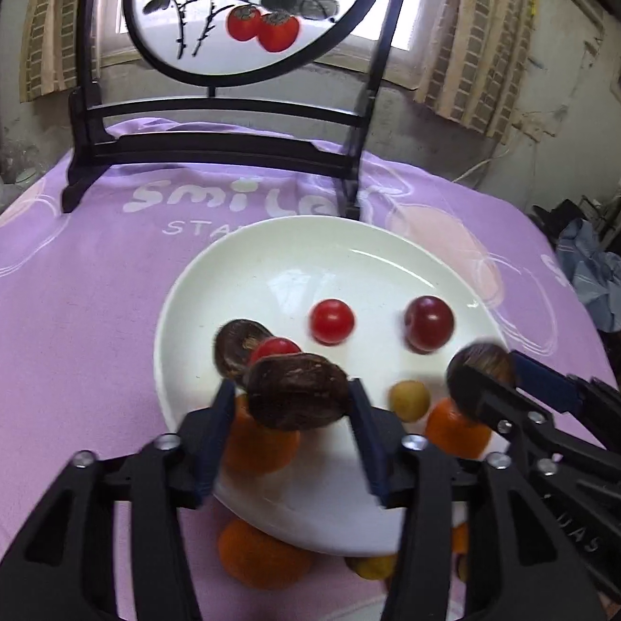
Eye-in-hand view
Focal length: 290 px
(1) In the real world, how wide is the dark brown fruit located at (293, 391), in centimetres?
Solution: 3.8
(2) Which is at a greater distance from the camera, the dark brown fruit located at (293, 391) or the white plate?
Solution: white plate
